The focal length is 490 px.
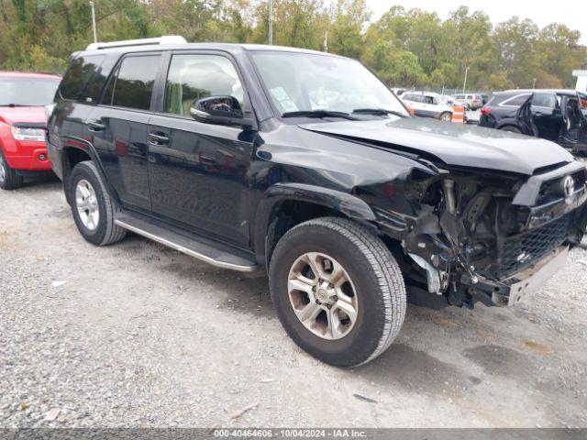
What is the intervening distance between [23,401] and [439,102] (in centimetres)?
2803

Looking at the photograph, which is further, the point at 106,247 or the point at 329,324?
the point at 106,247

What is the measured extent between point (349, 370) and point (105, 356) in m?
1.52

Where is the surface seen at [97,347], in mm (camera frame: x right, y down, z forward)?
(-1258, 822, 3125)

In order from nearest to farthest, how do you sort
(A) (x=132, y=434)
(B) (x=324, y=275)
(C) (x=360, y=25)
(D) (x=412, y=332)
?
1. (A) (x=132, y=434)
2. (B) (x=324, y=275)
3. (D) (x=412, y=332)
4. (C) (x=360, y=25)

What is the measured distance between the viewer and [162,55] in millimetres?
4020

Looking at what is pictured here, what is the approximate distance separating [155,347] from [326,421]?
4.12 feet

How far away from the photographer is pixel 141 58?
13.9ft

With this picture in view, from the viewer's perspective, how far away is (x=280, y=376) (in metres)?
2.90

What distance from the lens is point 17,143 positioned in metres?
6.74

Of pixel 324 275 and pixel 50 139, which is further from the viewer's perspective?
pixel 50 139

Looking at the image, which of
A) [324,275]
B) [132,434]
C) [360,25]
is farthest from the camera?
[360,25]

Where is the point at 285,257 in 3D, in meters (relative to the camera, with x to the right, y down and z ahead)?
(-0.05, 0.23, 3.03)

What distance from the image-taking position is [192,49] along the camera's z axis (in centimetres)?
380

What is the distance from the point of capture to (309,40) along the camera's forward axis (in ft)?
103

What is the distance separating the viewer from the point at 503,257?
108 inches

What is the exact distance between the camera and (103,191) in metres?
4.61

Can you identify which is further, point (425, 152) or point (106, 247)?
point (106, 247)

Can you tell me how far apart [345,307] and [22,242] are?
3.86m

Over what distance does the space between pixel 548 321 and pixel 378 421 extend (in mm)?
1910

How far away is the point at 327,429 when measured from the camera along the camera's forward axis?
2471 millimetres

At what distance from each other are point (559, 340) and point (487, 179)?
154 cm

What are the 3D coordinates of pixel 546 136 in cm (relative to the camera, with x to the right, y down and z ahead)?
(607, -202, 1170)
